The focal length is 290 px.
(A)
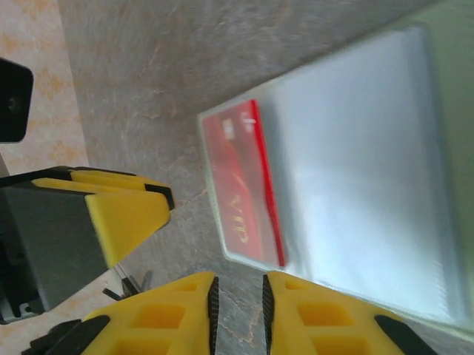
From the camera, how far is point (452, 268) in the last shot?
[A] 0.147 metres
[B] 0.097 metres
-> [B]
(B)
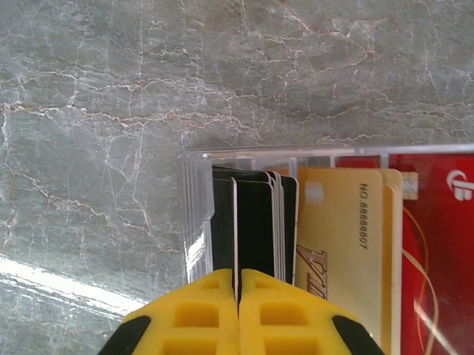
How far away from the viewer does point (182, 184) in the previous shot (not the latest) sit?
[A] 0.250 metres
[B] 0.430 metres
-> [A]
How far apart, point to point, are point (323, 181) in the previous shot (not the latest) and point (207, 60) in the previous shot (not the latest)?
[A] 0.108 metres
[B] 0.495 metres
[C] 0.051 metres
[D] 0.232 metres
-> [A]
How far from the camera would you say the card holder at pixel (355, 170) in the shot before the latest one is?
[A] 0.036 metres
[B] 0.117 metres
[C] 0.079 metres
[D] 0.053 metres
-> [B]
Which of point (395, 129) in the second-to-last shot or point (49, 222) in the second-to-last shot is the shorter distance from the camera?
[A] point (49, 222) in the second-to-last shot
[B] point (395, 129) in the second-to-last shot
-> [B]
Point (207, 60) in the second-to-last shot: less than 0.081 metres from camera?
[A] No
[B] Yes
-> [A]
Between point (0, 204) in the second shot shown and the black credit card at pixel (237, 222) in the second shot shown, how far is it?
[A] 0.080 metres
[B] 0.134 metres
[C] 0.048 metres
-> [B]
